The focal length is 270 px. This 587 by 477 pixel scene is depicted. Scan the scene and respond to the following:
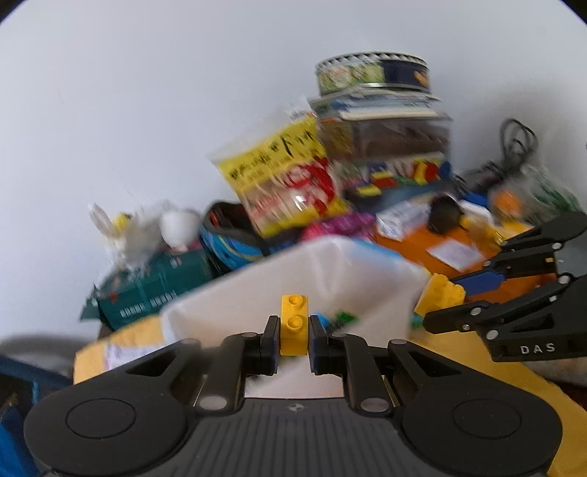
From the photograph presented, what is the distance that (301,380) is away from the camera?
20.7cm

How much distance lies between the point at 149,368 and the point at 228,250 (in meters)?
0.460

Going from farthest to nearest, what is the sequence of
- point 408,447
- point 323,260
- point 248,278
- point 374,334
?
point 323,260 > point 248,278 > point 374,334 > point 408,447

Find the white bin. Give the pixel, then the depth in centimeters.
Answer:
(371, 279), 34.4 centimeters

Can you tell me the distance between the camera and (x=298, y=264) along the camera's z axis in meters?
0.368

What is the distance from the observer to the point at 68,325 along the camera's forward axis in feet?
1.907

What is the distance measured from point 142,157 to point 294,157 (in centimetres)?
34.6

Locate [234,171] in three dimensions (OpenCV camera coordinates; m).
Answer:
(-0.134, -0.207, 0.595)

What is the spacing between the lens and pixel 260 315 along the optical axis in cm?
35.7

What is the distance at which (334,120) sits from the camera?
464 millimetres

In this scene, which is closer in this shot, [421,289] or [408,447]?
[408,447]

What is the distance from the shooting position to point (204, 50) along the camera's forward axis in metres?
0.456

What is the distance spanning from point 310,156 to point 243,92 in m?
0.225

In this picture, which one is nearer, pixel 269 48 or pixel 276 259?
pixel 276 259

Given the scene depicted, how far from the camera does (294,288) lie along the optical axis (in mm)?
374

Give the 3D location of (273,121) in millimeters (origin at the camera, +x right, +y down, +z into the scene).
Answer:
(-45, -317, 561)

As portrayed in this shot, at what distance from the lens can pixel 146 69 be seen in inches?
16.94

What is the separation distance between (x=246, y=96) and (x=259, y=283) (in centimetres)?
45.1
